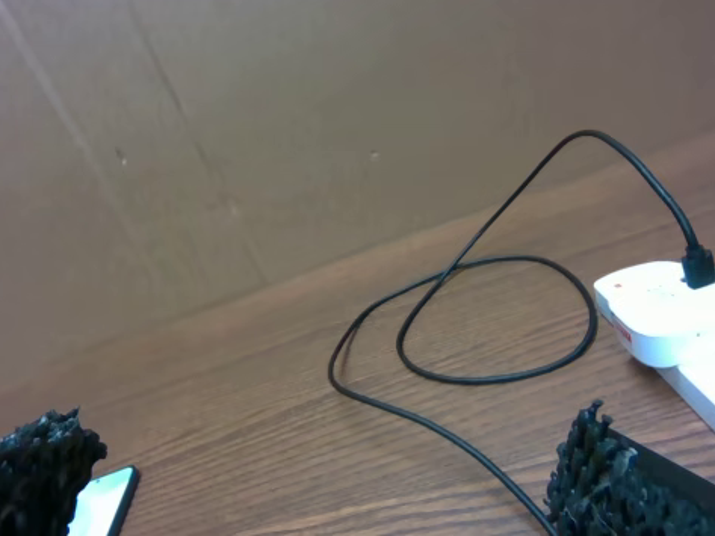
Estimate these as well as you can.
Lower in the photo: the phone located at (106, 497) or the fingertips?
In the photo, the phone located at (106, 497) appears lower than the fingertips.

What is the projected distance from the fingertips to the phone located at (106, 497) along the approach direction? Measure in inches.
8.2 in more.

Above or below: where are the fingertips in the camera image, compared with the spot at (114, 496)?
The fingertips appear above the spot at (114, 496) in the camera image.

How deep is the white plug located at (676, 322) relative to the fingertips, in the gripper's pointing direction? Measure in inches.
Approx. 6.3 in.

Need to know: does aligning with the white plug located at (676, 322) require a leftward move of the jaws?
No

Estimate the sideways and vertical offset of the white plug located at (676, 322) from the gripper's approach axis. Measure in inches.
You'd move 7.5 in right and 2.8 in down.

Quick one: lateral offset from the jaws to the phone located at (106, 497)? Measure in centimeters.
About 18.3 cm left.

